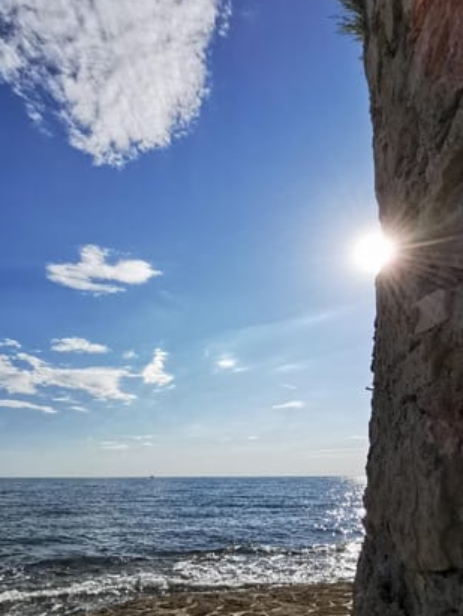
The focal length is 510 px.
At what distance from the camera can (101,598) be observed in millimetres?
13061

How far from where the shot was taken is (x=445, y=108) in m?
2.71

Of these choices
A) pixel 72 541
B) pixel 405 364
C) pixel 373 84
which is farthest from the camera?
pixel 72 541

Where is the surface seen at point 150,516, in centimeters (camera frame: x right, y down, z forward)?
(-652, 1673, 3921)

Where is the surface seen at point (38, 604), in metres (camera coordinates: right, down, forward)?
(-5.05, 7.77, 12.41)

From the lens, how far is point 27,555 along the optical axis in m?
20.1

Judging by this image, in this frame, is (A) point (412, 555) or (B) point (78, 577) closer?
(A) point (412, 555)

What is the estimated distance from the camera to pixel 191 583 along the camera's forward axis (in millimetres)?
15008

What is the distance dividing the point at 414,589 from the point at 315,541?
89.3 feet

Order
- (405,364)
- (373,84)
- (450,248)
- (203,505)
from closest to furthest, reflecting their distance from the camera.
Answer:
1. (450,248)
2. (405,364)
3. (373,84)
4. (203,505)

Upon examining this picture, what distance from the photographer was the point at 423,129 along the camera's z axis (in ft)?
10.0

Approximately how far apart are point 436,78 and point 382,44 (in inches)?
47.7

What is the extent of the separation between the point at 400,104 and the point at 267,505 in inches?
2122

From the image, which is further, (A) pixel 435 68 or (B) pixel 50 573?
(B) pixel 50 573

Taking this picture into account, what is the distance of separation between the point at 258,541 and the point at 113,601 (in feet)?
49.3

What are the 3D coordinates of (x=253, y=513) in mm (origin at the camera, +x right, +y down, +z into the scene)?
(1895, 18097, 43780)

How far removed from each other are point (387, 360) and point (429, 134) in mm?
1532

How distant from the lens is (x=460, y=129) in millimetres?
2512

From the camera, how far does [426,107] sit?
3.01m

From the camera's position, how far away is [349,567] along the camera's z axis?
18.9m

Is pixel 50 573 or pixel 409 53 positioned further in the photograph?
pixel 50 573

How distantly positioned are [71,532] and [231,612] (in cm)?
2132

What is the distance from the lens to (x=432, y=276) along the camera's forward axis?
283 centimetres
